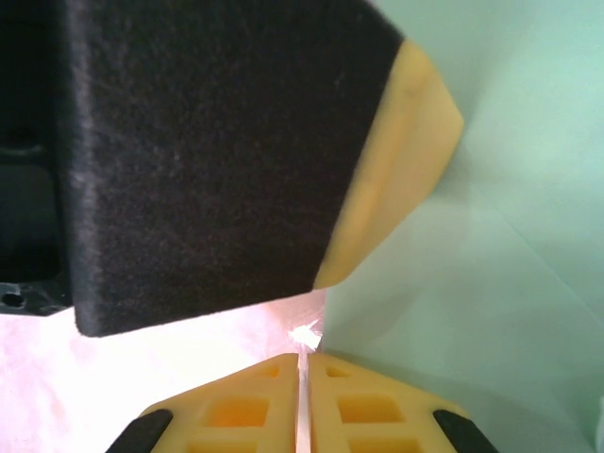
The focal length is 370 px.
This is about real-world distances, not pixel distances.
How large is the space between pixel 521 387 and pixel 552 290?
2.0cm

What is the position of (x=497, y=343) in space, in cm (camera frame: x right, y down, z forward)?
(3.9, 2.2, 7.3)

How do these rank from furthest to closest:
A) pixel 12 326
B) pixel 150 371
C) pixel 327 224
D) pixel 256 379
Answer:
1. pixel 12 326
2. pixel 150 371
3. pixel 256 379
4. pixel 327 224

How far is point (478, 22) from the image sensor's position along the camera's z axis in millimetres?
74

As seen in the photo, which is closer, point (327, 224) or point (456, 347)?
point (327, 224)

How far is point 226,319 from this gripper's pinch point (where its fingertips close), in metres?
0.03

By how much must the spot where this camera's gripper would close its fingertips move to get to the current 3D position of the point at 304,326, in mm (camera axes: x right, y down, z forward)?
(0, -10, 3)

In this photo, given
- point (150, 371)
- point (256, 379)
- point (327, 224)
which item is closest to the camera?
point (327, 224)

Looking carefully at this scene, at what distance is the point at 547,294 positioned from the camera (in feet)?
0.23

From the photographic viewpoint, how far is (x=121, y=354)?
5.46 inches

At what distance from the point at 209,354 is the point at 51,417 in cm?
11.0

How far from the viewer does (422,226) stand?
0.08 meters

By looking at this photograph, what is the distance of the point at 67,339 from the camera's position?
0.523ft

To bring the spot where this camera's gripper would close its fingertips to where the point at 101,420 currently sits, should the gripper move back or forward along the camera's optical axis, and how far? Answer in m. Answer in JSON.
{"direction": "forward", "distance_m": 0.053}

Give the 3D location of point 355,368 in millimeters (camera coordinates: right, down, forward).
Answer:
(11, 30, 80)

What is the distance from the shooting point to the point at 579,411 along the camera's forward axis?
0.07 metres

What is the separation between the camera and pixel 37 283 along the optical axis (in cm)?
4.8

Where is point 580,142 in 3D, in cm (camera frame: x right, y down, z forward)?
(5.0, -1.6, 6.6)

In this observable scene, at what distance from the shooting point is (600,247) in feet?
0.21

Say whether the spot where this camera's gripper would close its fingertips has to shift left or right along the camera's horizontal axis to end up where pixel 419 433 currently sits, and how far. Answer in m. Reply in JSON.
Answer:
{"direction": "right", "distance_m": 0.017}

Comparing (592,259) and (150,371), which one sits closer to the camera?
(592,259)

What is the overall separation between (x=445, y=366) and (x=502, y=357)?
11 millimetres

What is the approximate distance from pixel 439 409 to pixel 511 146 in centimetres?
5.1

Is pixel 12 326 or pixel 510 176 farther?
pixel 12 326

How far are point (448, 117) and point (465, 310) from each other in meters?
0.04

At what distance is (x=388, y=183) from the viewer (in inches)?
2.19

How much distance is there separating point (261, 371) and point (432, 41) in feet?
0.26
